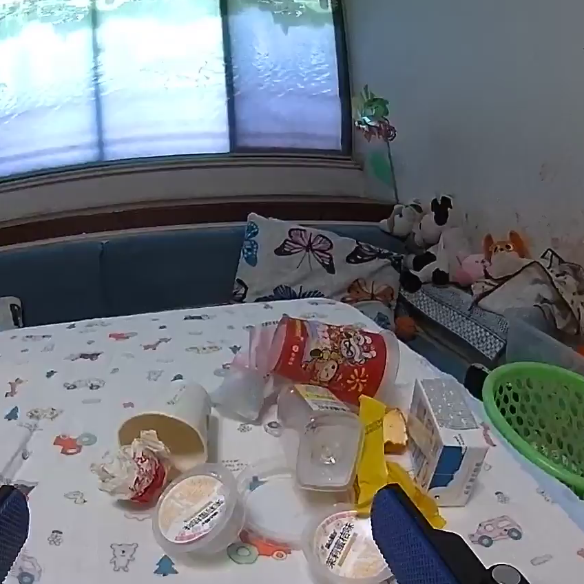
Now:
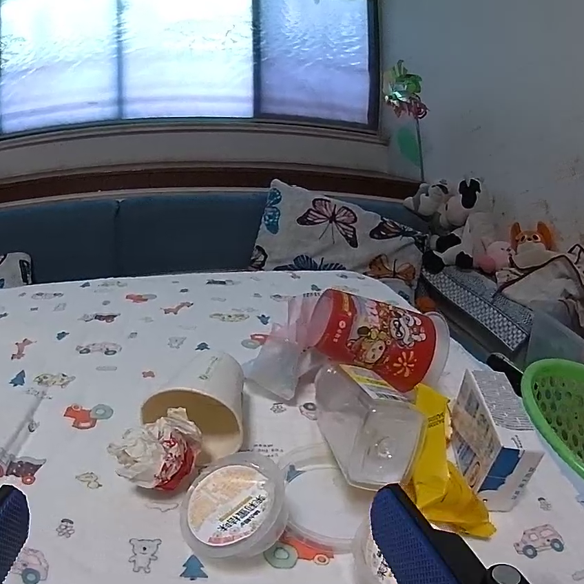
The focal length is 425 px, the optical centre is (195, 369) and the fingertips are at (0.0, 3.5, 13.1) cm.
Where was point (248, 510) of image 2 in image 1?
[208, 512]
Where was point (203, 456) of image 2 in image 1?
[173, 472]
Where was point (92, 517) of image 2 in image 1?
[78, 528]
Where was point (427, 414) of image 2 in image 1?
[366, 422]
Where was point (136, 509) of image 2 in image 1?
[116, 519]
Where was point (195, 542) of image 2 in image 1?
[165, 542]
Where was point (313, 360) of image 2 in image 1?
[275, 383]
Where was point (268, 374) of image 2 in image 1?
[233, 398]
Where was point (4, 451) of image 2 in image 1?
[1, 476]
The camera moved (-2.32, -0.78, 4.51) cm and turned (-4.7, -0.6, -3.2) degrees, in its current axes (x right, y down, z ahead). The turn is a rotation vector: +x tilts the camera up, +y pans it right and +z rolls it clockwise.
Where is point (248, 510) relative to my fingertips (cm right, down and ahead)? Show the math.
In image 1: (208, 512)
Lens distortion: small
Without the rotation = (208, 512) rotated by (4.7, 0.6, 3.2) degrees = (205, 475)
Disparity in x = 205 − 248 = -43 px
Pixels from centre = 205 − 195 = 10 px
Depth = (focal length × move right − pixels from centre × move ahead) / disparity = (425 × (-2.32) − 10 × 4.51) / (-43) = (-986 − 45.1) / (-43) = -1031.1 / (-43) = 24.0 cm
Right of the camera ≈ 3.1 cm
Down from the camera ≈ 8.3 cm
Offset = (right, down, depth) − fingertips = (3.1, 8.3, 24.0) − (0.0, 3.5, 13.1) = (3.1, 4.8, 10.9) cm
If I closed now, would that point be between the fingertips? no
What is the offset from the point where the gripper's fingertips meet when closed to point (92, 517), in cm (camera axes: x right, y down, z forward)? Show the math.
In image 1: (78, 528)
Lens distortion: too large to triangulate
Depth ≈ 27.3 cm
Right of the camera ≈ -7.0 cm
Down from the camera ≈ 10.1 cm
Offset = (right, down, depth) − fingertips = (-7.0, 10.1, 27.3) − (0.0, 3.5, 13.1) = (-7.0, 6.6, 14.2) cm
If I closed now, would that point be between the fingertips? no
